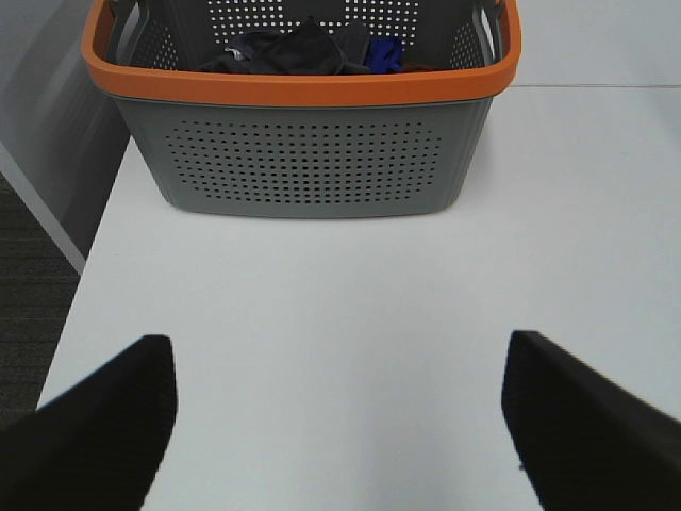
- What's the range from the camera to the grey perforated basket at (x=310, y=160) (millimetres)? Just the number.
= 481
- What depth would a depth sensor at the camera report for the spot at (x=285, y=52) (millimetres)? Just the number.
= 548
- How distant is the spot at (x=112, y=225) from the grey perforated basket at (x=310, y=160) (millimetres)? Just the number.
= 238
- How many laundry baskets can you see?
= I can see one laundry basket.
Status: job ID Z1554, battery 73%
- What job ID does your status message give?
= Job ID Z1554
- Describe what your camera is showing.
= A grey perforated basket with an orange rim, holding dark and blue fabric items, sits on a plain white surface, with two dark gripper fingers in the lower corners.
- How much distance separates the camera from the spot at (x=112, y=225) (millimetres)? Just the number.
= 564
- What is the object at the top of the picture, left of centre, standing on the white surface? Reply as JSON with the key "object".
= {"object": "grey perforated basket with an orange rim"}
